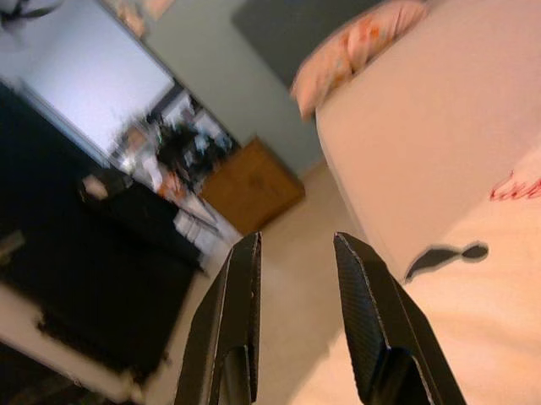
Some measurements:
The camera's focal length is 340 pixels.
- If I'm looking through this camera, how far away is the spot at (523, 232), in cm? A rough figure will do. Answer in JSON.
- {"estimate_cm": 21}
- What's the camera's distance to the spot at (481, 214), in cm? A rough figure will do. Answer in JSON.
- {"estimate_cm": 26}
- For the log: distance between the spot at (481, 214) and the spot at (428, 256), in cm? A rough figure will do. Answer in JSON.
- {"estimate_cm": 5}
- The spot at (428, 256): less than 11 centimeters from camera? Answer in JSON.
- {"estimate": false}
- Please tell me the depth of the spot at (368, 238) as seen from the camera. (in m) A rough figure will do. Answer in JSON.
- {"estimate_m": 0.51}
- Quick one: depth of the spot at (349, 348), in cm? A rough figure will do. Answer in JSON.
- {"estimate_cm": 9}
